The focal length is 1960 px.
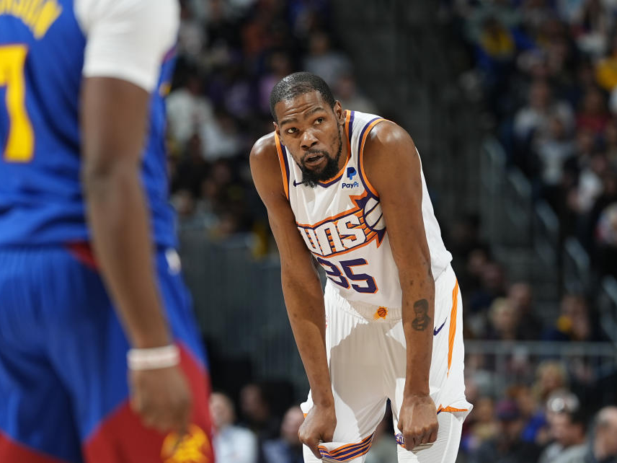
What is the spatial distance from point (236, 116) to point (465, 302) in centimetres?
520

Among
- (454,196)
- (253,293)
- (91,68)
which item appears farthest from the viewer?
(454,196)

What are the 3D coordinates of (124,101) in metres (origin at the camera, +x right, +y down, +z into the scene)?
(-0.44, -0.31, 4.73)

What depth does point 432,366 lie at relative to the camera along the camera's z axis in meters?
8.47

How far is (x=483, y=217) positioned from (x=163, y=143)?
761 inches

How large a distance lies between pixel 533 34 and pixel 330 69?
3.92 meters

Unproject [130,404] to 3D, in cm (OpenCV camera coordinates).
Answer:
(-45, 44, 493)

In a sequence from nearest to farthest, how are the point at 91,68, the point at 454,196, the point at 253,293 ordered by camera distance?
the point at 91,68, the point at 253,293, the point at 454,196

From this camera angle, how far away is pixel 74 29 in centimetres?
498

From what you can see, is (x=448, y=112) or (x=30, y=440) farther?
(x=448, y=112)

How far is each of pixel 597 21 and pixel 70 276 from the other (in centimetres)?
2377

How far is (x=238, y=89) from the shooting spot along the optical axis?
25089mm

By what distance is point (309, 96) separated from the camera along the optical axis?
24.8 feet

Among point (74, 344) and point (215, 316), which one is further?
point (215, 316)

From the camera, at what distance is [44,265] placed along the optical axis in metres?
4.93

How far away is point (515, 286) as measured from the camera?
19.9m

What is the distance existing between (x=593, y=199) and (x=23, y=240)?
56.3 feet

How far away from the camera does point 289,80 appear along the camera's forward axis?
300 inches

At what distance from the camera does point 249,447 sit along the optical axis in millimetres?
17716

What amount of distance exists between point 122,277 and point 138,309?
90 mm

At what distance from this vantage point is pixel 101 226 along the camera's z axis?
4.56 metres

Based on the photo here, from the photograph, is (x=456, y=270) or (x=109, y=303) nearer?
(x=109, y=303)

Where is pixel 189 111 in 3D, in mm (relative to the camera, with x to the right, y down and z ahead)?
(-1518, -1527, 24960)
